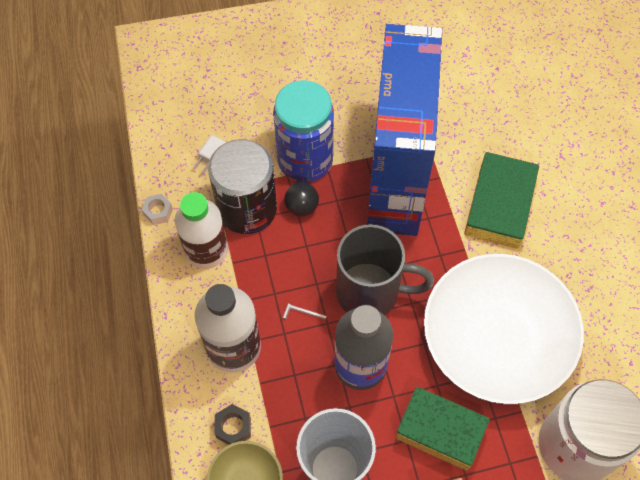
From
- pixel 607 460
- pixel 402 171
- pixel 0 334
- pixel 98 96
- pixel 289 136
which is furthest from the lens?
pixel 98 96

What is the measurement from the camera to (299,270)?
1.100 m

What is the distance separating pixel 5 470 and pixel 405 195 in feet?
3.243

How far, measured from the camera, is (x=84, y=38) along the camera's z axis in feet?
6.606

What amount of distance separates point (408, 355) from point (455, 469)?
0.454ft

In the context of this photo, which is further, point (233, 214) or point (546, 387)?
point (233, 214)

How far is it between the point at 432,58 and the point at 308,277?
0.299 meters

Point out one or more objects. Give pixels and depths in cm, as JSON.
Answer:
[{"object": "bottle", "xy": [228, 328], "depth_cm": 94.0}]

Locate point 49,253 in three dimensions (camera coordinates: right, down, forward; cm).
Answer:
(-53.2, 2.7, 179.0)

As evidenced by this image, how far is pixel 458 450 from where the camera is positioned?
0.975m

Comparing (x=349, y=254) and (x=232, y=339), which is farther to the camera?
(x=349, y=254)

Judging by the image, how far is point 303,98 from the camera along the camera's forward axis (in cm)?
105.0

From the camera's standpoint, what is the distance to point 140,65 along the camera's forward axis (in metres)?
1.231

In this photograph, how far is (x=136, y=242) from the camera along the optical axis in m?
1.800

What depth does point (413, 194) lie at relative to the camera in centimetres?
102.3

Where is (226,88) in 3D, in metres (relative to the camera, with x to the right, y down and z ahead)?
(-0.125, -0.202, 1.214)

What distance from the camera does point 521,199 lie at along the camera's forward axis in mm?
1103

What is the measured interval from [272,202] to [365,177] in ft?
0.450
